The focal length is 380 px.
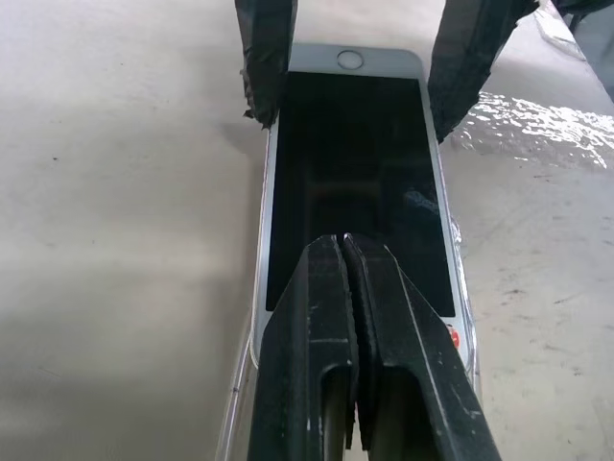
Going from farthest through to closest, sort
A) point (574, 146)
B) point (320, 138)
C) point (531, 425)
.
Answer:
point (574, 146), point (320, 138), point (531, 425)

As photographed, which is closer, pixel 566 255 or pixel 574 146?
pixel 566 255

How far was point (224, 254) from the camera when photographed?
4.54 inches

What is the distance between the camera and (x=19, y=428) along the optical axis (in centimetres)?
8.5

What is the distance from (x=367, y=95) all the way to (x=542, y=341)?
97 millimetres

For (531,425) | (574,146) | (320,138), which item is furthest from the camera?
(574,146)

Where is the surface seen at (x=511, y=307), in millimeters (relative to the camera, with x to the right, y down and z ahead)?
(63, 24, 116)

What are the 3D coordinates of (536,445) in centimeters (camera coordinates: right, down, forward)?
(5.9, 5.4, 9.5)

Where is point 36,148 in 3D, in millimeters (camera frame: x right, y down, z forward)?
(-93, -29, 129)

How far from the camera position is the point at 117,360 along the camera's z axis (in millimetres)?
95

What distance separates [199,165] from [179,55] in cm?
6.4

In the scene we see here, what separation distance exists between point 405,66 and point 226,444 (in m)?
0.14

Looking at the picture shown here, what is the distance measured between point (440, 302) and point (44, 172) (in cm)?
13.2

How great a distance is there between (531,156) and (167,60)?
0.526 feet

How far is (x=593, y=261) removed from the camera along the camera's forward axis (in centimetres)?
12.9

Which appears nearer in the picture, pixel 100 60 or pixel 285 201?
pixel 285 201

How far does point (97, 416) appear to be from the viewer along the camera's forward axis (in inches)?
3.46

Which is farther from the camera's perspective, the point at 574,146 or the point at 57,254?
the point at 574,146

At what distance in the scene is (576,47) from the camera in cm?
22.3

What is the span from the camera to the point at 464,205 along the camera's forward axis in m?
0.14

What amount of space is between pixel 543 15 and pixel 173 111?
0.803 ft

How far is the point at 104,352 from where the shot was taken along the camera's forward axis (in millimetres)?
96

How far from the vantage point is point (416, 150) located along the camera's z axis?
0.12 m
